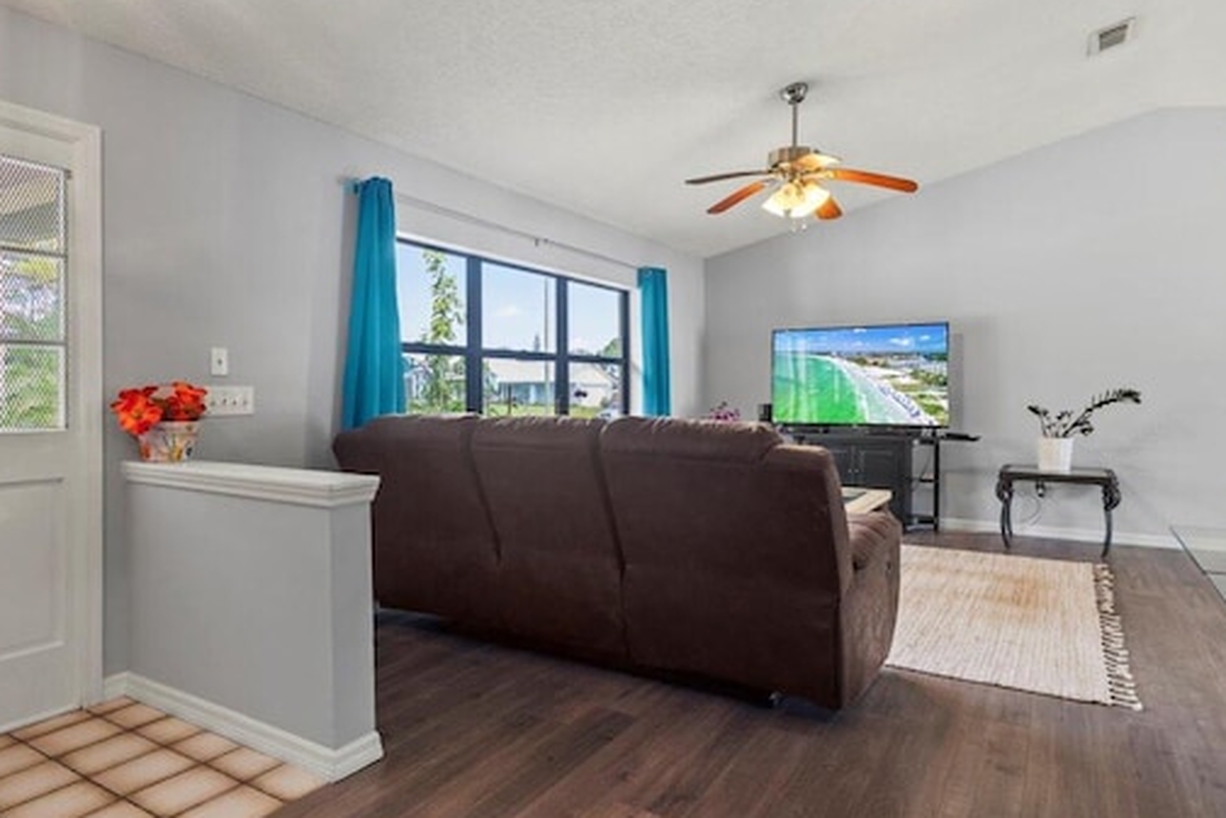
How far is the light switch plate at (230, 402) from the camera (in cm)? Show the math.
Opposite edges: (205, 400), (254, 400)
Physical size ≈ 20.4 cm
Apparent size = 254 - 205 = 49 px
Focal length ≈ 740 px
Depth = focal length × physical size / apparent size = 740 × 20.4 / 49 = 308.1 cm
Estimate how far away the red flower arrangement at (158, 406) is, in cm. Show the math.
Opposite edges: (111, 410), (207, 393)
Physical size ≈ 34.4 cm
Apparent size = √((207 - 111)² + (410 - 393)²) = 97 px
Depth = focal length × physical size / apparent size = 740 × 34.4 / 97 = 262.4 cm
